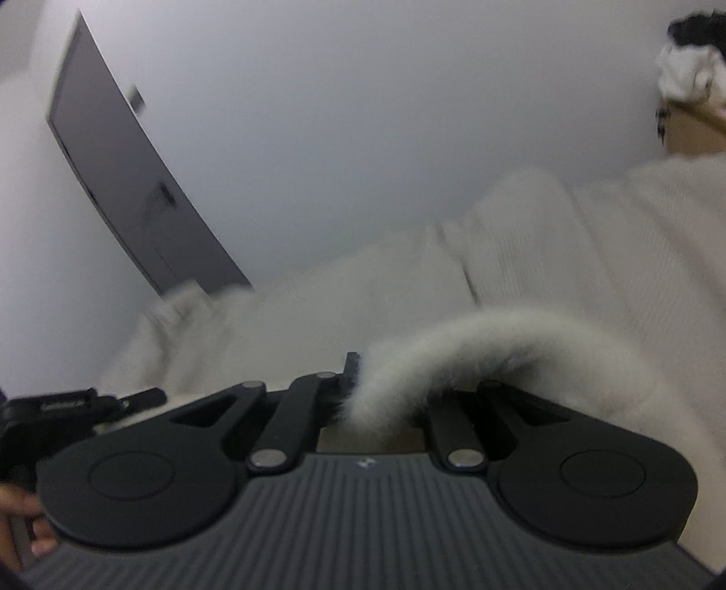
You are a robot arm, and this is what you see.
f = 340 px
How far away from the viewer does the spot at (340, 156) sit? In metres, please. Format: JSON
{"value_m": 0.866}
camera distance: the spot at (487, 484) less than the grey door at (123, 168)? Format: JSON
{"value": true}
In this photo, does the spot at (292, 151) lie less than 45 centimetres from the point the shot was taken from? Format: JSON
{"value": false}
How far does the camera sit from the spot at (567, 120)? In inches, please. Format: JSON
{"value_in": 24.6}
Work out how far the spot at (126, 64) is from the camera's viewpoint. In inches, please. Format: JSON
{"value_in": 32.4}
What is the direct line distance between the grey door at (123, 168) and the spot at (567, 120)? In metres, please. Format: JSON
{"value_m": 1.689}
